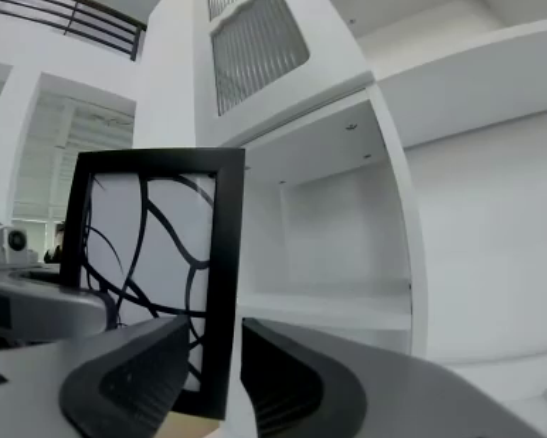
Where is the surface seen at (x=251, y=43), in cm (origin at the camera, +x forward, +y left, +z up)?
(30.5, 2.2, 29.9)

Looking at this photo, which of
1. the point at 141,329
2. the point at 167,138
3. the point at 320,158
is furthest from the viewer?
the point at 167,138

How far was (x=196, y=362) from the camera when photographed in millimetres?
95

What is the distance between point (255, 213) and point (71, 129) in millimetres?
2415

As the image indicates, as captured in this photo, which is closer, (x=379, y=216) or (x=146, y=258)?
(x=146, y=258)

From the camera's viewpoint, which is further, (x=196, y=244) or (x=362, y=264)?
(x=362, y=264)

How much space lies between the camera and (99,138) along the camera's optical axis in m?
1.80

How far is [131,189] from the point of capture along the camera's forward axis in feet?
0.35

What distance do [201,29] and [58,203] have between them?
3591 mm

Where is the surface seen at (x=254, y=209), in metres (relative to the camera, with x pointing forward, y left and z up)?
(0.427, 0.038, 0.020)

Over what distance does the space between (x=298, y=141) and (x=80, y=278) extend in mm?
301

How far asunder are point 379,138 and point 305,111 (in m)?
0.14

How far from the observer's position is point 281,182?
0.48 metres

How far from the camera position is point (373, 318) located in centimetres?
21.2

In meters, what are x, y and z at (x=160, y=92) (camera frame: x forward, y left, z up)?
(1.052, 0.641, 0.775)

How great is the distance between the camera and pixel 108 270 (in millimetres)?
97

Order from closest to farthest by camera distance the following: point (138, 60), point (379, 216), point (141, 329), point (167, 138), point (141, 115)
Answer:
point (141, 329) < point (379, 216) < point (167, 138) < point (141, 115) < point (138, 60)

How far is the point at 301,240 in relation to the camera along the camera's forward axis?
53.3 cm

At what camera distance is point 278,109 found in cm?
26.7

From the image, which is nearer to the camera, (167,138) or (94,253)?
(94,253)

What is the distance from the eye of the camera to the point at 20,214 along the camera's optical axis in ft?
5.75

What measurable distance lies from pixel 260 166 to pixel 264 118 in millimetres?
110

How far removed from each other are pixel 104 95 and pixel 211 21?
141.6cm
